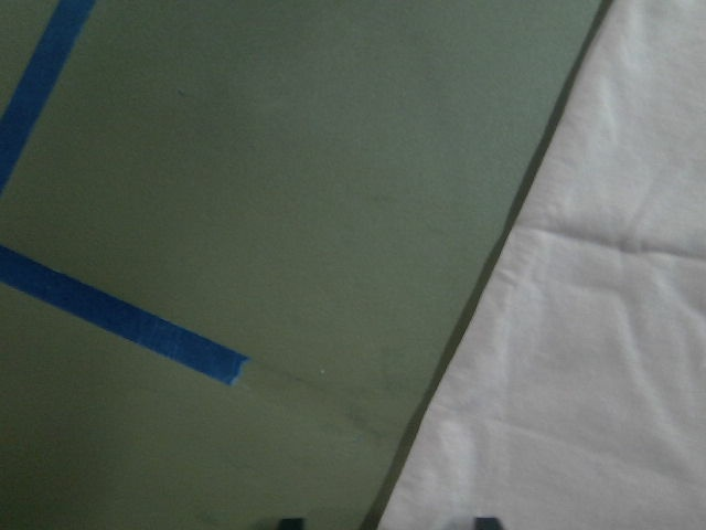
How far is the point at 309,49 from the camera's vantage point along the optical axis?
160 millimetres

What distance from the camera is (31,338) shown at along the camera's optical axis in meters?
0.157

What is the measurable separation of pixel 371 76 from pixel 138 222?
85 millimetres

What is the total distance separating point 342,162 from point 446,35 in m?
0.052

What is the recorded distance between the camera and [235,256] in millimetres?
159

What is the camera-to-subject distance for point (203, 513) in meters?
0.158

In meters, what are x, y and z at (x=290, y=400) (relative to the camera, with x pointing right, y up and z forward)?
(-0.019, -0.041, 0.159)

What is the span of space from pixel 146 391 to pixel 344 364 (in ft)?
0.202

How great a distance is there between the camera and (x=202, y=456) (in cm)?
15.8

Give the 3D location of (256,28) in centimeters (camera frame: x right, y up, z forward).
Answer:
(-3.0, 7.5, 16.0)

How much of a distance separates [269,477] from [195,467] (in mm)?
23

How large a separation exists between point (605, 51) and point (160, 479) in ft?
0.634

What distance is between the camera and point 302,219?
0.160m

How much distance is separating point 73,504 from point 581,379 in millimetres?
162

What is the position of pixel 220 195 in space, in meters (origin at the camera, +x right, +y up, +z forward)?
(-0.041, 0.022, 0.159)

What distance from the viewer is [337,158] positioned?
0.525ft

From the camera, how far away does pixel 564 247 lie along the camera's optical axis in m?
0.161

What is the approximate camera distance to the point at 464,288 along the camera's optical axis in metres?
0.161
